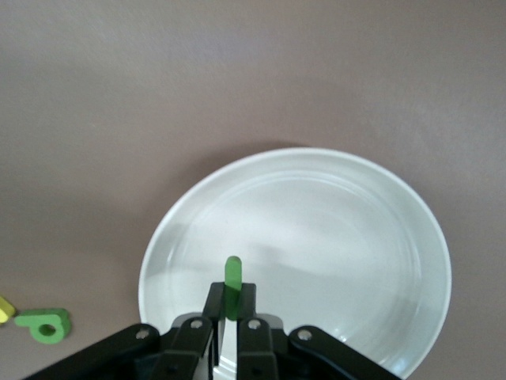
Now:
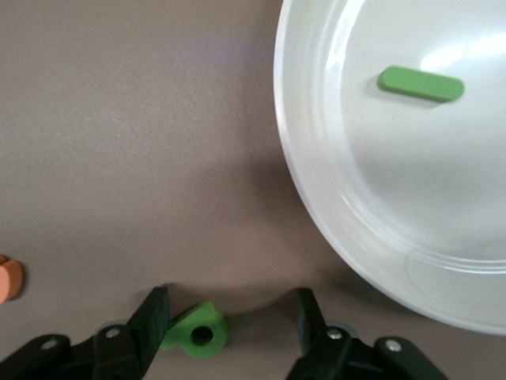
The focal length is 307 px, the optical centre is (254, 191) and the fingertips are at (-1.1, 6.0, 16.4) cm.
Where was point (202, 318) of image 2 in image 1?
[52, 321]
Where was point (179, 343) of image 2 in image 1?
[29, 326]
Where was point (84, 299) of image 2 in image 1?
out of view
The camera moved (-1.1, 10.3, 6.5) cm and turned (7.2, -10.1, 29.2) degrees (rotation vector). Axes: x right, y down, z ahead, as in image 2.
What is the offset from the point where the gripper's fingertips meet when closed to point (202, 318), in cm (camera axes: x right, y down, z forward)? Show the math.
Same point in image 1: (52, 321)
Lens distortion: small
Without the rotation = (52, 321) rotated by (-7.2, 10.1, -29.2) degrees = (203, 427)
Parallax in y = 427 - 318 = 109 px
Pixels from centre = 427 - 191 = 236 px
Depth = (focal length * move down - pixels from centre * move ahead) / parallax = (307 * 10.3 - 236 * 6.5) / 109 = (3162.1 - 1534) / 109 = 1628.1 / 109 = 14.9 cm
Right of the camera = (x - centre x) * depth / focal length = (202 - 254) * 14.9 / 307 = -2.5 cm
Down from the camera = (y - centre y) * depth / focal length = (318 - 191) * 14.9 / 307 = 6.2 cm
From the fingertips = (right, down, depth) - fingertips = (-2.5, 6.2, 14.9) - (-1.1, 6.0, 16.4) = (-1.4, 0.2, -1.5) cm
Is that point where the fingertips would close? yes
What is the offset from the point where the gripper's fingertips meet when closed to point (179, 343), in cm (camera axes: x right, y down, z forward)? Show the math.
Same point in image 1: (29, 326)
Lens distortion: small
Without the rotation = (29, 326) rotated by (-7.2, 10.1, -29.2) degrees = (186, 441)
Parallax in y = 441 - 343 = 98 px
Pixels from centre = 441 - 191 = 250 px
Depth = (focal length * move down - pixels from centre * move ahead) / parallax = (307 * 10.3 - 250 * 6.5) / 98 = (3162.1 - 1625) / 98 = 1537.1 / 98 = 15.7 cm
Right of the camera = (x - centre x) * depth / focal length = (179 - 254) * 15.7 / 307 = -3.8 cm
Down from the camera = (y - centre y) * depth / focal length = (343 - 191) * 15.7 / 307 = 7.8 cm
From the fingertips = (right, down, depth) - fingertips = (-3.8, 7.8, 15.7) - (-1.1, 6.0, 16.4) = (-2.7, 1.8, -0.7) cm
Is that point where the fingertips would close? maybe
